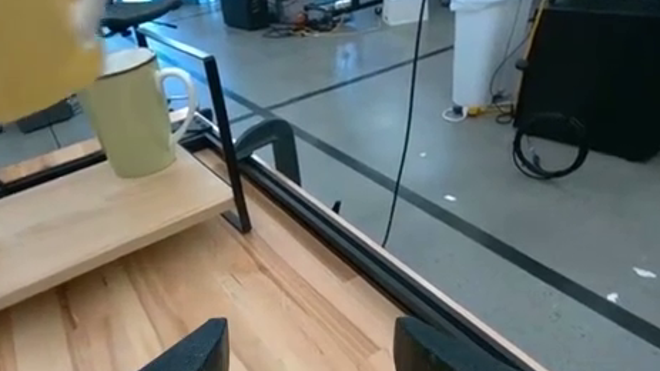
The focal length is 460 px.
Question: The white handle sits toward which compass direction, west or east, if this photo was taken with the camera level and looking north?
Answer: west

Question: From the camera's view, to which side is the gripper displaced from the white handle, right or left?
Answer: right

